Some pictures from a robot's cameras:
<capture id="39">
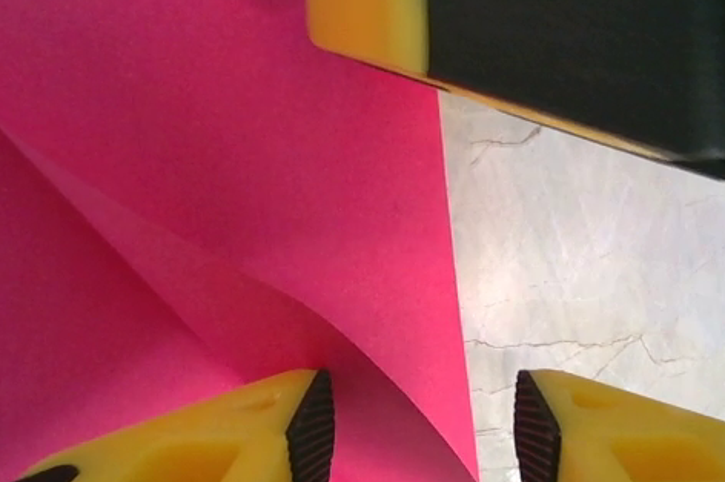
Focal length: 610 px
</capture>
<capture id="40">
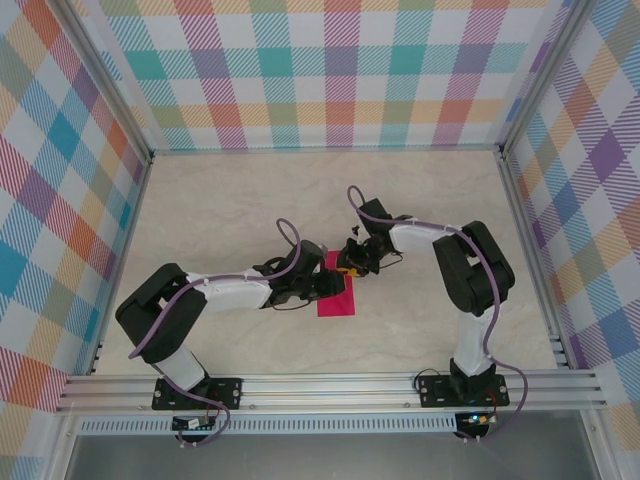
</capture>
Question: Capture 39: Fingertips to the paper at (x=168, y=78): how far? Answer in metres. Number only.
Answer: 0.068

